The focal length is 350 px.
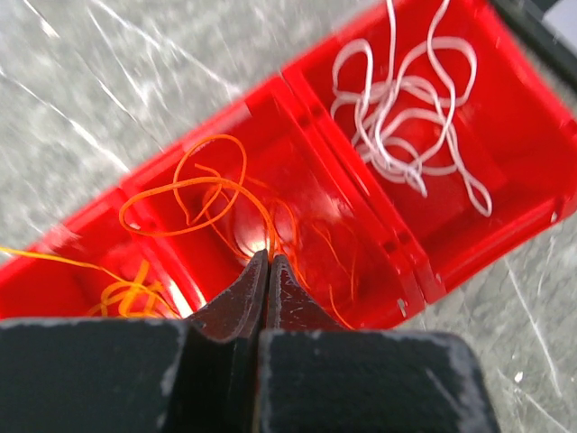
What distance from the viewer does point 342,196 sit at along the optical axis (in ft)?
0.681

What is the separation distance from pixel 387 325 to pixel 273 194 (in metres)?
0.130

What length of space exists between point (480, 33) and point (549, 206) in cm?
11.8

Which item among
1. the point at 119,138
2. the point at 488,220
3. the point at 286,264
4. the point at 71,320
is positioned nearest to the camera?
the point at 71,320

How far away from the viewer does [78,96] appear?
306 millimetres

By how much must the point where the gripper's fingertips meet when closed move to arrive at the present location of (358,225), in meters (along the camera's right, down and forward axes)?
(0.049, -0.014, 0.064)

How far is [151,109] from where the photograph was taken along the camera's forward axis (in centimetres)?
30.0

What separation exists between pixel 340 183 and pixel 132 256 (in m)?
0.188

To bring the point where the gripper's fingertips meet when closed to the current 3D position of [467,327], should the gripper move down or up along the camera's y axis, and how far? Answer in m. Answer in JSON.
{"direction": "down", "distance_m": 0.067}

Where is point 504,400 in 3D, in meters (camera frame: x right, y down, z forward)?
(0.167, 0.140, 0.268)

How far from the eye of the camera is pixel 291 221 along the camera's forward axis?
0.283 m

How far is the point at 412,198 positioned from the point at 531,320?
0.130 meters

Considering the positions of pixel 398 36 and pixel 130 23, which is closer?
pixel 398 36

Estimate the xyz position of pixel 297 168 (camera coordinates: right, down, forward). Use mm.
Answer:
(9, -41, 284)

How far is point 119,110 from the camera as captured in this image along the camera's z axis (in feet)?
0.993

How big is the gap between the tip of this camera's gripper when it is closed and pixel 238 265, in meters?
0.140

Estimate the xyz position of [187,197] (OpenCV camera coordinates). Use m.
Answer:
(-0.076, -0.016, 0.267)

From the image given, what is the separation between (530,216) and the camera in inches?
8.97

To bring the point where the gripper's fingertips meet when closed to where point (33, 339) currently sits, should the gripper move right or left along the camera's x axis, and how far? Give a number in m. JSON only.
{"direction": "left", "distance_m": 0.018}

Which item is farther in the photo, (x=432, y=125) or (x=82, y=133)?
(x=82, y=133)

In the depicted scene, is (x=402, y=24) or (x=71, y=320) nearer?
(x=71, y=320)

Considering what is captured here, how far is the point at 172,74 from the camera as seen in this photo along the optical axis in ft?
0.982

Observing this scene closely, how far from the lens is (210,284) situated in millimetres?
221

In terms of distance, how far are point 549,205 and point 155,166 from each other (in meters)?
0.253

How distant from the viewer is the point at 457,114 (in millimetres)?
268

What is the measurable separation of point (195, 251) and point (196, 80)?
0.154 meters

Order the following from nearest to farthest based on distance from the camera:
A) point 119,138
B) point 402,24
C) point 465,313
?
point 402,24 → point 465,313 → point 119,138
